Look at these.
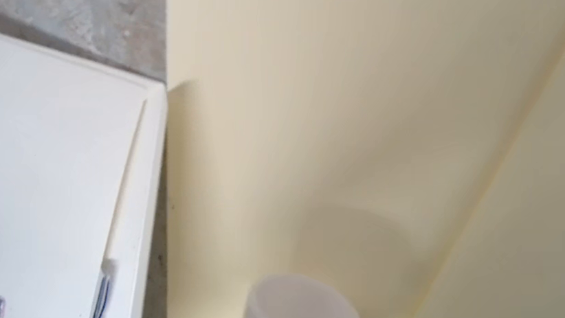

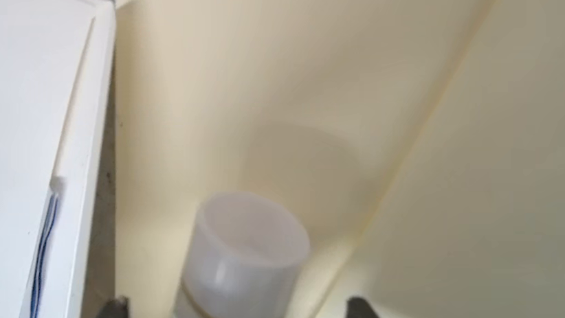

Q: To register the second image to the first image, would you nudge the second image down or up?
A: Down.
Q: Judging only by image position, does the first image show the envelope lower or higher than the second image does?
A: Lower.
